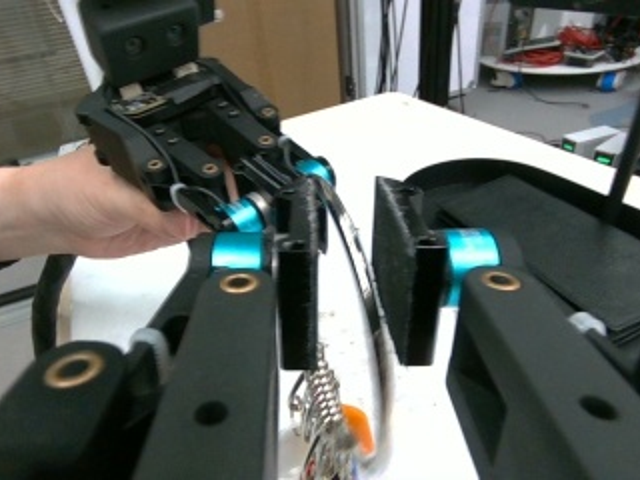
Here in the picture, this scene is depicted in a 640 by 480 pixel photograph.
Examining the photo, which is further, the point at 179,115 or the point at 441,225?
the point at 441,225

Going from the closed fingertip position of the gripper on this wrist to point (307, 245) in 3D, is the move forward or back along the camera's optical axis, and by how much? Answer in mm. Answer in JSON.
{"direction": "back", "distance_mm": 29}

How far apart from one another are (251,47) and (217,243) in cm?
178.9

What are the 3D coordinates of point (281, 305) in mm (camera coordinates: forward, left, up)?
(85, 8, -13)

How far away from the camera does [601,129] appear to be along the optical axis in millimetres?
1721

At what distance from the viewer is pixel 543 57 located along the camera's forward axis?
253.6 centimetres

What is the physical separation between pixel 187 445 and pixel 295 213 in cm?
5.7

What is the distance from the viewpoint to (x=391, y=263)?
9.8 centimetres

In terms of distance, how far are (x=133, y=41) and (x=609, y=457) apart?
0.627 feet

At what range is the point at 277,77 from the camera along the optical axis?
179.7 cm

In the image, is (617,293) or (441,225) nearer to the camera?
(617,293)

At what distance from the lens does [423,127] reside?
62.4 centimetres

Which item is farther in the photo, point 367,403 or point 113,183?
point 367,403

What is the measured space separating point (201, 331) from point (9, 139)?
2050 mm

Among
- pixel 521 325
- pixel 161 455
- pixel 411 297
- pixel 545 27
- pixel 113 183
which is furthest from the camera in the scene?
pixel 545 27

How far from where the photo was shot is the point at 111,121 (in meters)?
0.180

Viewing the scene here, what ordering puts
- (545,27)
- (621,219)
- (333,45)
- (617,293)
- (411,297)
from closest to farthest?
(411,297) → (617,293) → (621,219) → (333,45) → (545,27)

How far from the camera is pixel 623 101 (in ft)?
7.541

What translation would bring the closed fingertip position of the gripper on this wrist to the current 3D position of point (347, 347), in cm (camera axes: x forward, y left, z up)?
(18.6, -1.2, -6.7)

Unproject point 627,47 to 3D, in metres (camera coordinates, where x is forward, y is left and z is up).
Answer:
(2.572, -1.800, 1.134)

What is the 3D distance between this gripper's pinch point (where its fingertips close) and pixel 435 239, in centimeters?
3.2

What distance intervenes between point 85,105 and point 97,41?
0.036 metres

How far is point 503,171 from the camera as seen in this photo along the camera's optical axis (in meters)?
0.438

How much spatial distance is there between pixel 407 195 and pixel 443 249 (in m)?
0.025

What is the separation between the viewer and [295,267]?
0.271 feet

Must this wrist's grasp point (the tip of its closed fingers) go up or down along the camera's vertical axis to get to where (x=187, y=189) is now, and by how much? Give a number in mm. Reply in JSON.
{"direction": "up", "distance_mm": 26}

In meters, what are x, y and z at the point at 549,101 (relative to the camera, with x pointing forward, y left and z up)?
(2.404, -1.257, 0.764)
